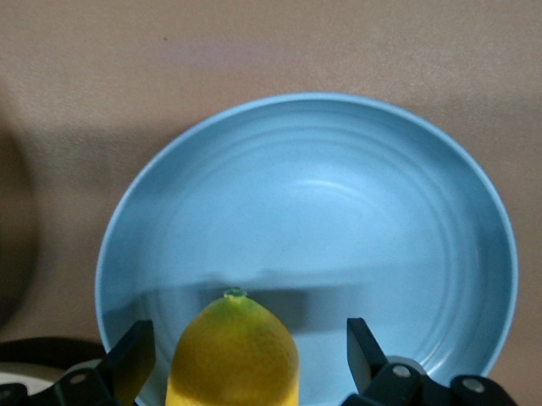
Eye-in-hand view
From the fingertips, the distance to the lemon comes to 0.037 meters.
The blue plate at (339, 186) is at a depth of 0.161 meters.
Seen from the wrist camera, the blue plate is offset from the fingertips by 0.043 meters right.
